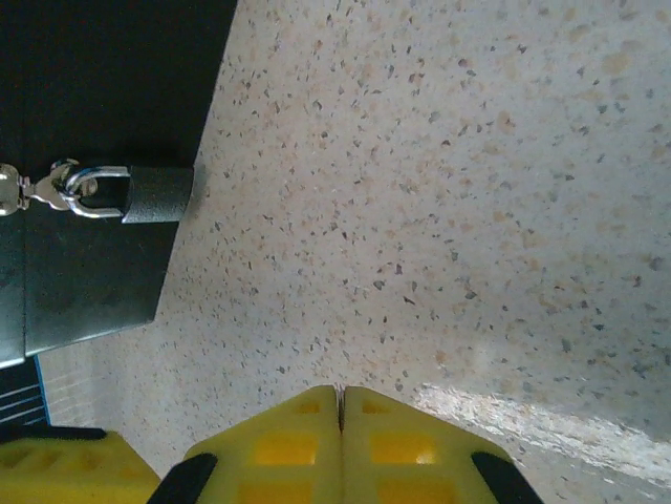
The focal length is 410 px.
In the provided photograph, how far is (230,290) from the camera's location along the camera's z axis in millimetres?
199

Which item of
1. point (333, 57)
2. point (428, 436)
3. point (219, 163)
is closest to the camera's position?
point (428, 436)

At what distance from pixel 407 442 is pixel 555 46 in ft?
0.29

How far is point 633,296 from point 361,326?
0.08m

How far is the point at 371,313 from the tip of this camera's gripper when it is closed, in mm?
50

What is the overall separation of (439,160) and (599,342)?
0.197ft

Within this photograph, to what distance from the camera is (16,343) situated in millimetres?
206

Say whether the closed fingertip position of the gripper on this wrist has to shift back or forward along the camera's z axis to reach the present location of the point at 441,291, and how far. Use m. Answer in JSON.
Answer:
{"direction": "forward", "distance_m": 0.027}

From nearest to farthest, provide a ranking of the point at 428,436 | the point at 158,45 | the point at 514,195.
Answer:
the point at 428,436 < the point at 514,195 < the point at 158,45

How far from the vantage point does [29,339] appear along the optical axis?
0.21 metres

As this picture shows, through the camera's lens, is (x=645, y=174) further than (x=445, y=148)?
No

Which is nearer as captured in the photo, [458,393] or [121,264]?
[458,393]

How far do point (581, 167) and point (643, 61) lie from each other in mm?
22

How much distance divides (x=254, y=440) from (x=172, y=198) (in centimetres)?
14.8

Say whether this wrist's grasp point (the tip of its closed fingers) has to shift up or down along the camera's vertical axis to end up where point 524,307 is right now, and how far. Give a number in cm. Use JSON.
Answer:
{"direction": "up", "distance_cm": 2.2}

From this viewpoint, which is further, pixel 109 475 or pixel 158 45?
pixel 158 45

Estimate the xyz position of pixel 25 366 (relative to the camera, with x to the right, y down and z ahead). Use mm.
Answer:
(-495, 176, 645)

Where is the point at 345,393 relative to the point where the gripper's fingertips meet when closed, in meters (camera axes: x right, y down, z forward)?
(0.000, -0.006, -0.007)

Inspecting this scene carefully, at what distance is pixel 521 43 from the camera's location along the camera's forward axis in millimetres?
96

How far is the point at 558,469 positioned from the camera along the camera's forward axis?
10.5 centimetres

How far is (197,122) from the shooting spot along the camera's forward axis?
0.618ft

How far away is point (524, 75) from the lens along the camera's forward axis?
9.6 cm

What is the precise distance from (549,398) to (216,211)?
0.16 metres

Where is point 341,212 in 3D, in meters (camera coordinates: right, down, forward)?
(0.001, -0.015, 0.142)

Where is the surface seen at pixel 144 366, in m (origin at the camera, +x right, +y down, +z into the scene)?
(-0.139, 0.080, 0.295)

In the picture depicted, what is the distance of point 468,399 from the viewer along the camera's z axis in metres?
0.12

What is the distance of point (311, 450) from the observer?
7.0 centimetres
